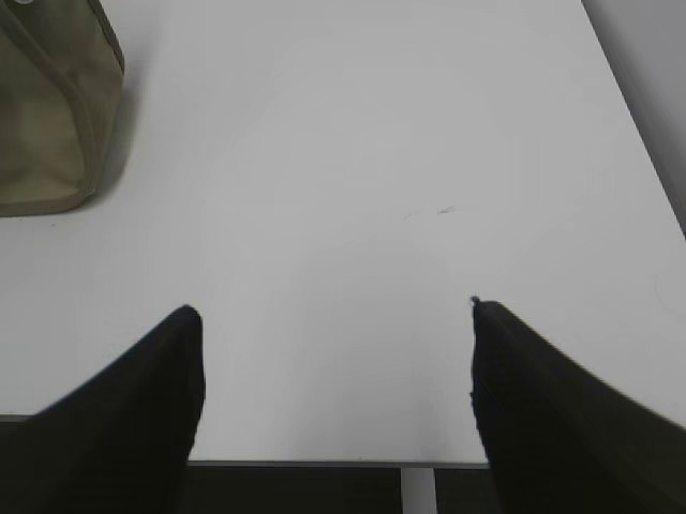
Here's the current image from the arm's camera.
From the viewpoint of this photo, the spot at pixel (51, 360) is 13.1 in away.
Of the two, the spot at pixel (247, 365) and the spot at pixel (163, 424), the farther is the spot at pixel (247, 365).
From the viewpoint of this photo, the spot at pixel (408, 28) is 20.4 in away.
